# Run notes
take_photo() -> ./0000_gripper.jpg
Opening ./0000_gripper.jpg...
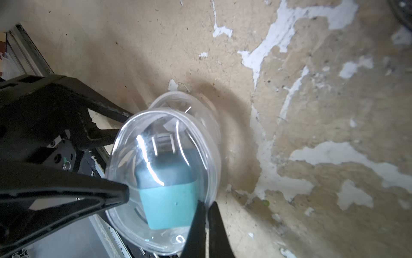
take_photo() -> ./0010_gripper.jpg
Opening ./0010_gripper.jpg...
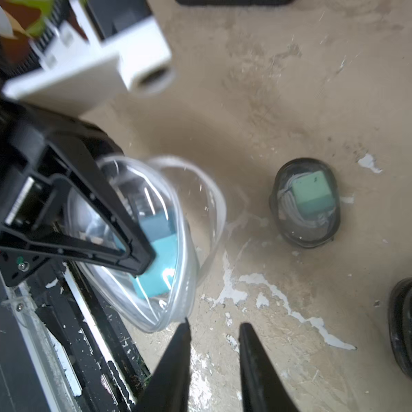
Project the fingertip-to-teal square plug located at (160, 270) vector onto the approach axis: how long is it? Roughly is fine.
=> 2 inches
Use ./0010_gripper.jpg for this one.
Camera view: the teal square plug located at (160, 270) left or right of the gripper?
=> left
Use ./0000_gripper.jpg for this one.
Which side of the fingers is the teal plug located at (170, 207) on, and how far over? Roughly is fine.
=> left 1 inch
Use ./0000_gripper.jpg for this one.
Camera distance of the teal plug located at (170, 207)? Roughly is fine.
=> 4 inches
